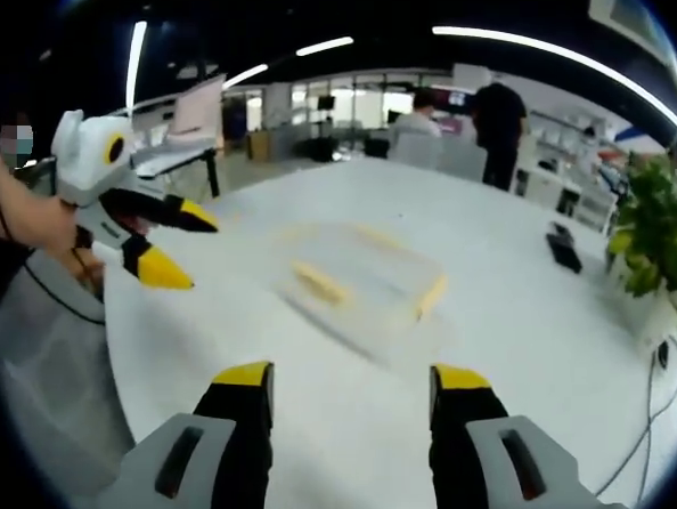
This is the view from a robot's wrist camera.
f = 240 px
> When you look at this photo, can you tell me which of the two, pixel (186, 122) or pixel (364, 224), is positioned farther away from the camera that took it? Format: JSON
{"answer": "pixel (186, 122)"}
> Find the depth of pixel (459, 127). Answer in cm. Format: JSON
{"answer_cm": 251.2}
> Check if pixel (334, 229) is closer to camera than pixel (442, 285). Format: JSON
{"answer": false}
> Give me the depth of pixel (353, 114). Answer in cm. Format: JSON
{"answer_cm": 482.6}
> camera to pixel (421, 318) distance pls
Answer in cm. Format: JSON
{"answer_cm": 26.3}
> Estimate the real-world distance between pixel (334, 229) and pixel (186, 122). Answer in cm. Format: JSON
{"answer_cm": 73.8}
